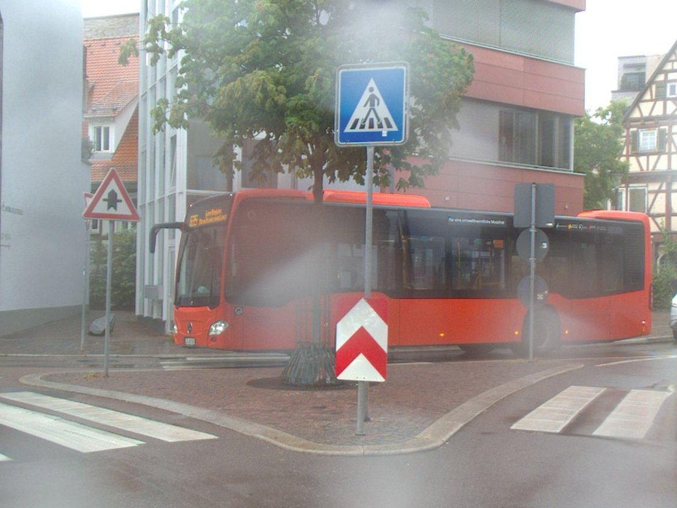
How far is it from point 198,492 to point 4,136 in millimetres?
17520

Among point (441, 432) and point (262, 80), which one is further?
point (262, 80)

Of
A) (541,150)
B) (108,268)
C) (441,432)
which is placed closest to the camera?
(441,432)

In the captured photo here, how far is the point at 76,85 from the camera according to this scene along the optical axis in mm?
28801

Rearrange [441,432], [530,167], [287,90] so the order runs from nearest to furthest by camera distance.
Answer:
[441,432] < [287,90] < [530,167]

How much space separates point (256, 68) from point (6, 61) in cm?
1201

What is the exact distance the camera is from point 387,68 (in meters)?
9.94

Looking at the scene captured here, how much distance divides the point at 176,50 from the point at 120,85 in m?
26.7

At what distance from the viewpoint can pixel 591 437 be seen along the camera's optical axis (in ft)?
29.8

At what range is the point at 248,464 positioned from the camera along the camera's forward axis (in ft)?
25.8

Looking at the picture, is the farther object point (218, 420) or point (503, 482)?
point (218, 420)

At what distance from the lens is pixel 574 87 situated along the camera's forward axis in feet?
91.2

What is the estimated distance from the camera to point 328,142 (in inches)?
481

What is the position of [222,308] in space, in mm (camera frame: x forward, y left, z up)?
(16479, 1978, -885)

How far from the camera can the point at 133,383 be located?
13.6m

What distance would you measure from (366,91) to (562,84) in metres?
18.7

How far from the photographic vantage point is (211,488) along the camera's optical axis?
698 cm

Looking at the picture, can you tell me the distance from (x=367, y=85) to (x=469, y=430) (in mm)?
3542

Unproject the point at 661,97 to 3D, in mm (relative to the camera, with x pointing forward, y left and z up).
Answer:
(49579, -16907, 7782)

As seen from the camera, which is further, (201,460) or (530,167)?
(530,167)

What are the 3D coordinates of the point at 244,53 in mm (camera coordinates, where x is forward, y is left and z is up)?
(12623, 1211, 2471)

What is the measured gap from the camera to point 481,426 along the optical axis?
8921 mm

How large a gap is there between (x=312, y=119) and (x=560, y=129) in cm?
1704
